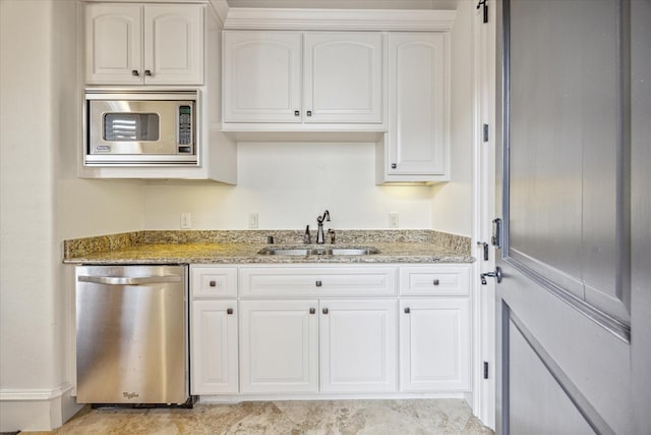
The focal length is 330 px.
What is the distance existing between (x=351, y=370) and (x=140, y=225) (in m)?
1.91

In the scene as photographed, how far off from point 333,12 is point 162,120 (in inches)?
50.7

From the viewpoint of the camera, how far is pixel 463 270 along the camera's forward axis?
6.44 ft

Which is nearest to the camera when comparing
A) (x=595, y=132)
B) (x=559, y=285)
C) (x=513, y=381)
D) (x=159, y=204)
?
(x=595, y=132)

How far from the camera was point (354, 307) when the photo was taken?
1966 millimetres

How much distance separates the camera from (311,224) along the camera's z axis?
2.66 m

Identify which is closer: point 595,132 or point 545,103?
point 595,132

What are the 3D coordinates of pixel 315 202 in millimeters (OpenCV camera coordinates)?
(-77, -122, 2664)

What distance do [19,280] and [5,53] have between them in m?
1.20

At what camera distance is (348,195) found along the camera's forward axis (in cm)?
267

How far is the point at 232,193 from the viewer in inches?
104

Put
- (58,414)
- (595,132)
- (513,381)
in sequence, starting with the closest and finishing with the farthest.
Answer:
1. (595,132)
2. (513,381)
3. (58,414)

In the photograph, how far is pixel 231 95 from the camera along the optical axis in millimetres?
2230

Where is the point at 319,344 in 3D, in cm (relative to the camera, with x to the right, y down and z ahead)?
(-3, 75, 196)

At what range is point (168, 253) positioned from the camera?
80.9 inches

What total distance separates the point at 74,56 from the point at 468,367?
2.92 meters

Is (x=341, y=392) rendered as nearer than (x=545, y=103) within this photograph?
No

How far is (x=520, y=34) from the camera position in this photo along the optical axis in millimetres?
922

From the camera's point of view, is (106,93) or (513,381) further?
(106,93)

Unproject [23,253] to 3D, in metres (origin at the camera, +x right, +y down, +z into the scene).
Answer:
(-1.61, 0.19, 1.79)

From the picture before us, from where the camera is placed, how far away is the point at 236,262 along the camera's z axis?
1947 mm

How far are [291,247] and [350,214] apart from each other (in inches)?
21.2

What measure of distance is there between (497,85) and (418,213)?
1649 mm
